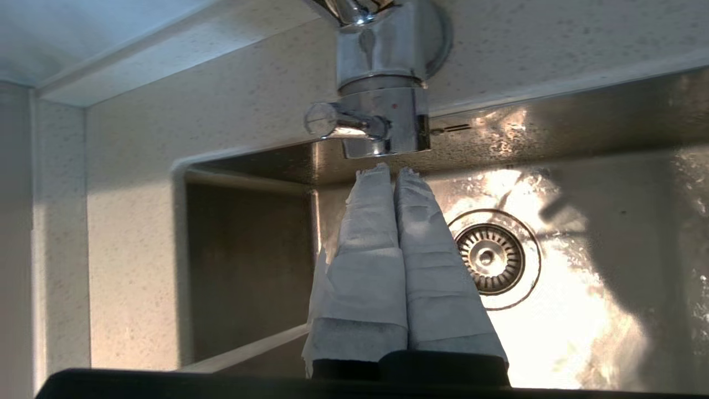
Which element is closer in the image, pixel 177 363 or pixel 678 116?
pixel 678 116

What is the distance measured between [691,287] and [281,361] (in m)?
0.457

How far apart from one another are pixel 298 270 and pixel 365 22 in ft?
1.333

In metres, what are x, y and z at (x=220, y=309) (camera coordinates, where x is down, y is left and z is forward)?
(0.124, 0.154, 0.398)

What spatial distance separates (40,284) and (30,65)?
0.233 m

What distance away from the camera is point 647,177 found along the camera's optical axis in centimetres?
36.1

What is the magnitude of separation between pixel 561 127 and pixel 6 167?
54.5 cm

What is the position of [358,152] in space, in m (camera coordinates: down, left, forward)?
(-0.025, -0.001, 0.189)

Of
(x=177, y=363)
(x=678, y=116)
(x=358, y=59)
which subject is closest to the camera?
(x=358, y=59)

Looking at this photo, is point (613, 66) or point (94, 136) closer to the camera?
point (613, 66)

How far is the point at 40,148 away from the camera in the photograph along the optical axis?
0.394 metres

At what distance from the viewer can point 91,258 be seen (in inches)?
16.51

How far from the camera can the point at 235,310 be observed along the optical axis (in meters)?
0.417

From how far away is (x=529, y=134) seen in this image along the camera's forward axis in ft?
0.938

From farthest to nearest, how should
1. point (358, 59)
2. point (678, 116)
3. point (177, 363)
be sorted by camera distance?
point (177, 363)
point (678, 116)
point (358, 59)

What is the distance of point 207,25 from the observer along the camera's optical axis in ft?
0.876

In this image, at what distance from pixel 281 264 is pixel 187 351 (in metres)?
0.160

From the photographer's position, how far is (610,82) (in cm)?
18.9

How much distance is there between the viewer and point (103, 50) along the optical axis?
318mm

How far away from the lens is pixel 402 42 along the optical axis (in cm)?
17.0

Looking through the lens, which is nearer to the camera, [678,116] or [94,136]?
[678,116]

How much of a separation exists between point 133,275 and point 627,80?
455 millimetres

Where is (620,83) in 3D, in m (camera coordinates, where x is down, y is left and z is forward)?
(-0.062, -0.141, 0.188)
